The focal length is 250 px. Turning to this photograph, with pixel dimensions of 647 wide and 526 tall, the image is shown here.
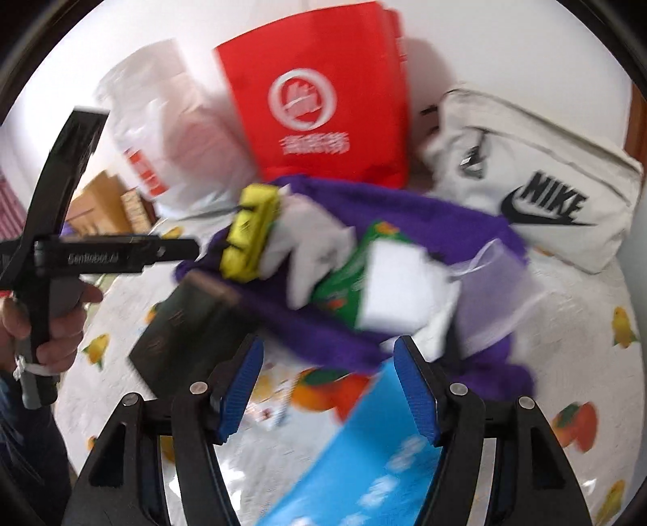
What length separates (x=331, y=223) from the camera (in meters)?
0.280

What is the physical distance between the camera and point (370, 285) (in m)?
0.210

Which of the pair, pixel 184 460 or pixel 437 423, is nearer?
pixel 184 460

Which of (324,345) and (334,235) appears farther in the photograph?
(334,235)

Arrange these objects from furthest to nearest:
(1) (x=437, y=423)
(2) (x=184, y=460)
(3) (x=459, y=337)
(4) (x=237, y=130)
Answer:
(4) (x=237, y=130), (3) (x=459, y=337), (1) (x=437, y=423), (2) (x=184, y=460)

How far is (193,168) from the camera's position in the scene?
0.313 metres

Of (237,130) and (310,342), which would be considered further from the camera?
(237,130)

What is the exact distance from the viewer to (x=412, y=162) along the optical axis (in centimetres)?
36.3

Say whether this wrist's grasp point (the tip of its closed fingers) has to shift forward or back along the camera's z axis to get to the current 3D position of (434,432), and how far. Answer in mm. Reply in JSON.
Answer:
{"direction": "back", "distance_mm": 69}

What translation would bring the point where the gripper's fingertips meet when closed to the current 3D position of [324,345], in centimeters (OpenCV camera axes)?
(-0.4, 1.9, 6.1)

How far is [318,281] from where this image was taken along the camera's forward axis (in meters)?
0.256

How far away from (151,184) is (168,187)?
0.041 m

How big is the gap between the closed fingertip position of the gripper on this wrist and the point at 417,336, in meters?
0.095

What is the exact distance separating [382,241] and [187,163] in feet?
0.995

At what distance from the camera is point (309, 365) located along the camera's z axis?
0.215 m

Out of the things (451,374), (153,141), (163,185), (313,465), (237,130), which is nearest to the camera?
(313,465)

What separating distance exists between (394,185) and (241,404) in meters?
0.308

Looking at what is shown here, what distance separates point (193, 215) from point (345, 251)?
0.303 m

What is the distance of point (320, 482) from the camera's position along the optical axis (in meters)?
0.109

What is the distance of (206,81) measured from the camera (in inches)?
13.21

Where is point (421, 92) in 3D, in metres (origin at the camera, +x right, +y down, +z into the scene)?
(0.146, -0.284, 0.292)

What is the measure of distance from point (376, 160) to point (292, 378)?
0.267 metres

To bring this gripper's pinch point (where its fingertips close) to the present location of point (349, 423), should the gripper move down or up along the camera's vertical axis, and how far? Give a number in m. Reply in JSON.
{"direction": "down", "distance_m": 0.054}

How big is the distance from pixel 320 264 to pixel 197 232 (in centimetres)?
25.7

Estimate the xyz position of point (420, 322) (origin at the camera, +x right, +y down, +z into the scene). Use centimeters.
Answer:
(7.4, 3.8, 18.8)

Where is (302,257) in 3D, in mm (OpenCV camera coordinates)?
(-26, -17, 246)

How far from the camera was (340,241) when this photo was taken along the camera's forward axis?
0.264 metres
